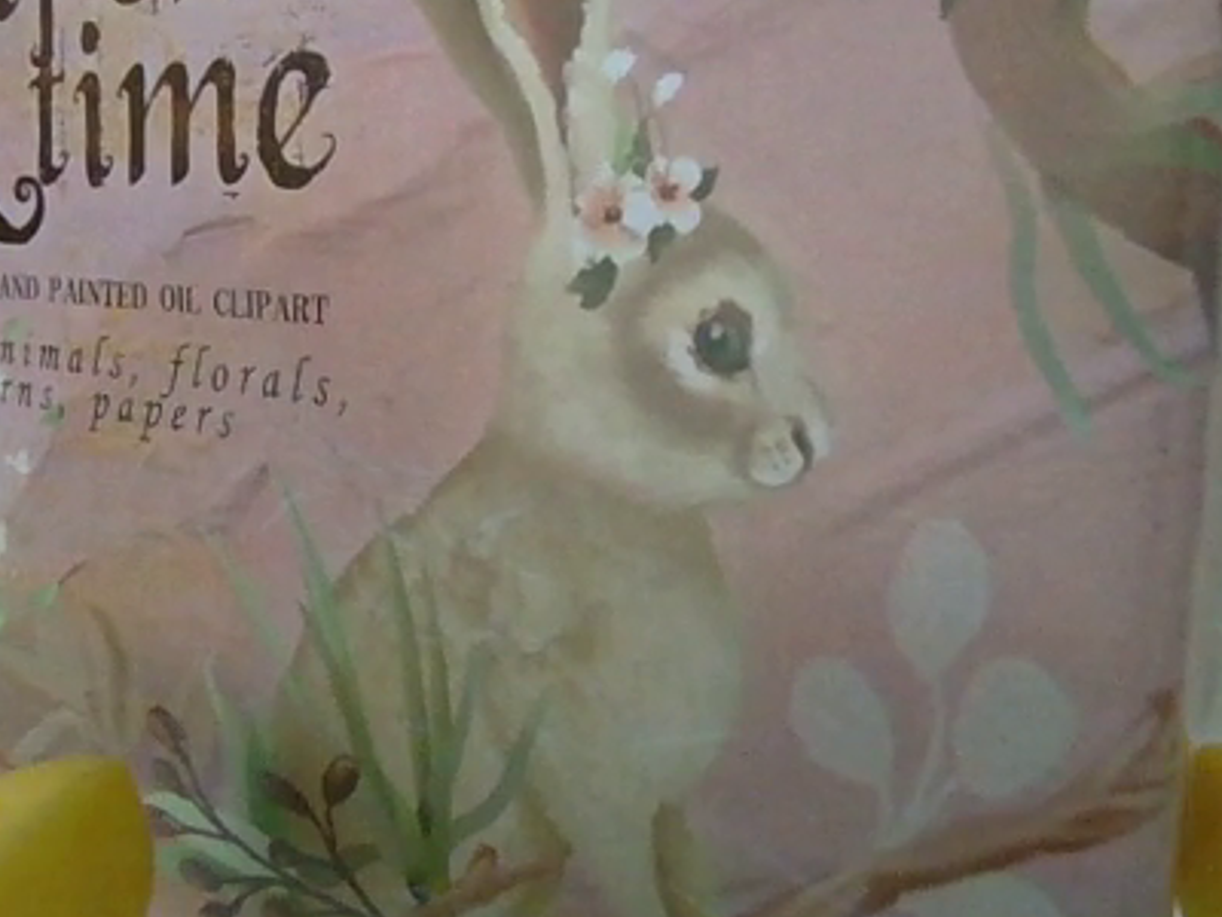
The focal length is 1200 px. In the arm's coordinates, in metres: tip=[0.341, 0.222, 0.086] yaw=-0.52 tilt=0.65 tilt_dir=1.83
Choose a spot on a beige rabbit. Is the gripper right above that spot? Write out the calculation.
Beige rabbit: pixel (591, 481)
Going straight down, the gripper lands at: (655, 814)
Offset right in the picture ≈ 0.002 m
Offset up in the picture ≈ 0.027 m
Picture right, in the arm's axes = (cos(yaw), sin(yaw)) = (cos(-0.52), sin(-0.52)) = (0.868, -0.497)
Picture up, in the arm's axes = (-sin(yaw), cos(yaw)) = (0.497, 0.868)
Move = offset right × picture right + offset up × picture up = 0.002 × (0.868, -0.497) + 0.027 × (0.497, 0.868) = (0.015, 0.022) m
Target = tip + move = (0.341, 0.222) + (0.015, 0.022) = (0.356, 0.244) m
Length of the move = √(0.015² + 0.022²) = 0.027 m
Lined up (within 0.02 m)? 0.027 ≥ 0.02, so no
